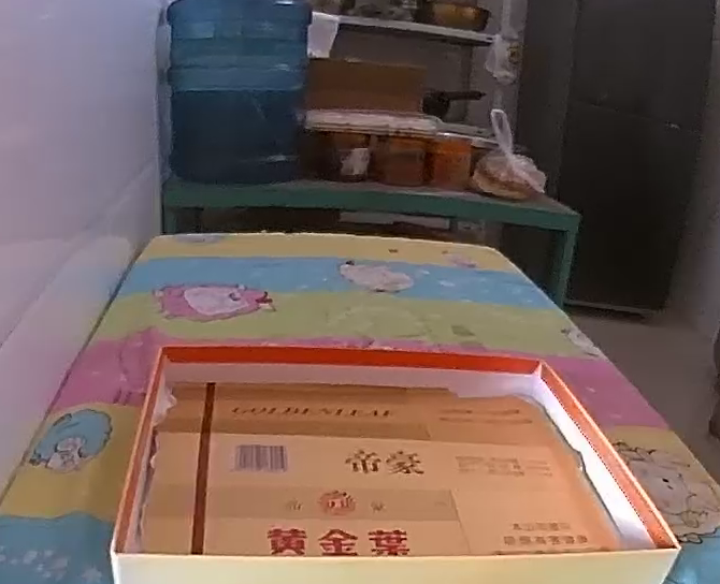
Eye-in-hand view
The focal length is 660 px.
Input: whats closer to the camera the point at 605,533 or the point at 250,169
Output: the point at 605,533
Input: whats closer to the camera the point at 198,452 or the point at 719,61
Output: the point at 198,452
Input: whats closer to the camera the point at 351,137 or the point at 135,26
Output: the point at 135,26
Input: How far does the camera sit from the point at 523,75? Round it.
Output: 2.4 m
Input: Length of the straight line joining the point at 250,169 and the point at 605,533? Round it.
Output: 1.0 m
